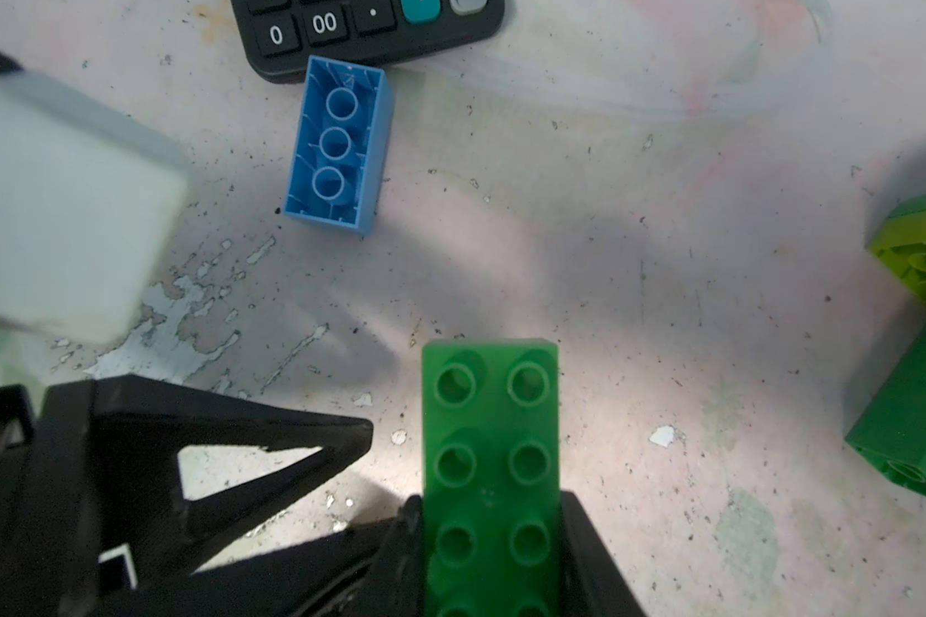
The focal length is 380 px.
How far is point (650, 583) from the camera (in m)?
0.182
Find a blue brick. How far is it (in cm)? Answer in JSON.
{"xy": [341, 139], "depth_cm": 16.3}
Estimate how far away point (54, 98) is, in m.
0.173
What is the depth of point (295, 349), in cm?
17.7
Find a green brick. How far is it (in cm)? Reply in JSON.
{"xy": [490, 384], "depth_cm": 7.9}
